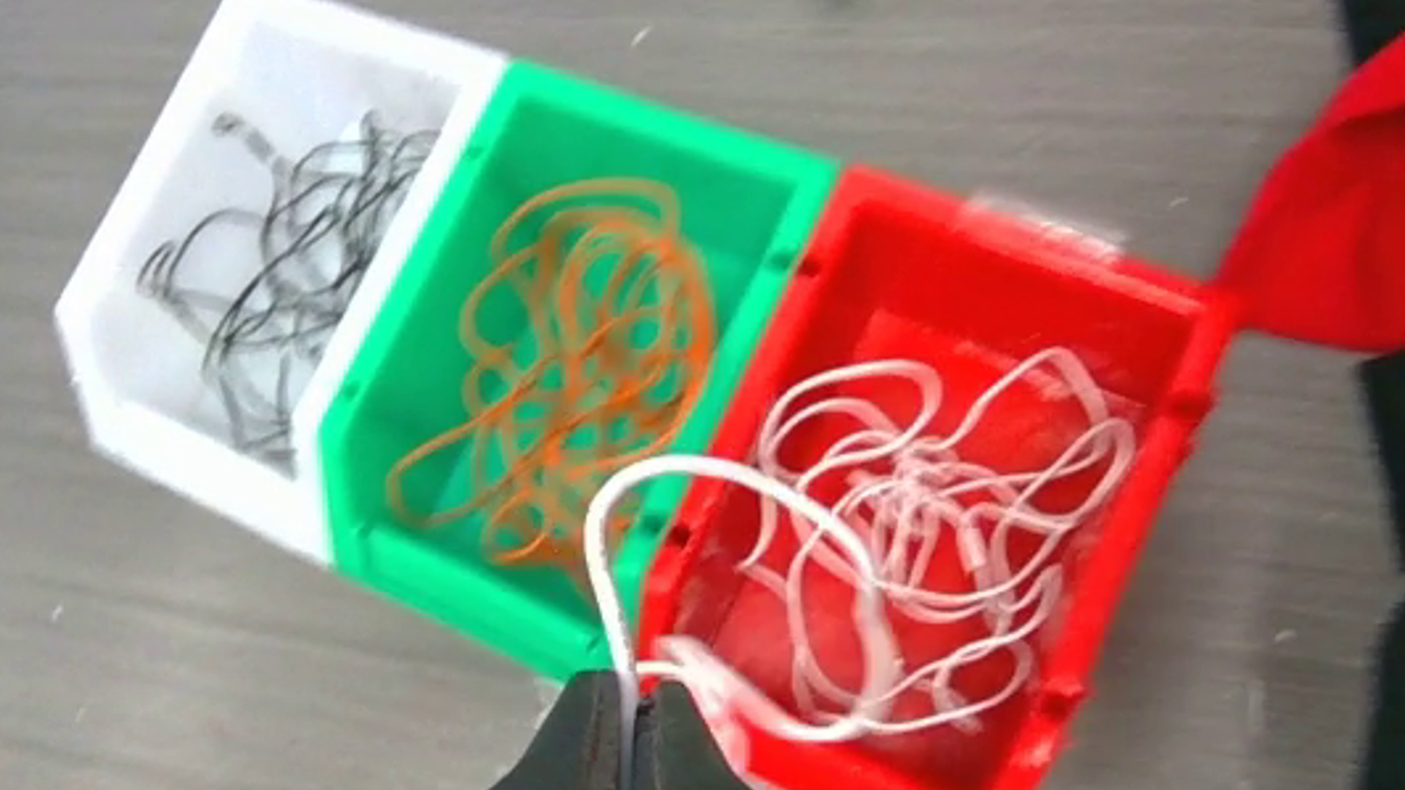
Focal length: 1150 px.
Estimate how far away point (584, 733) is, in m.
0.118
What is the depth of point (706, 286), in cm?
39.1
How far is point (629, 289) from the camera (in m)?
0.402
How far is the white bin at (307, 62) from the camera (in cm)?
41.7
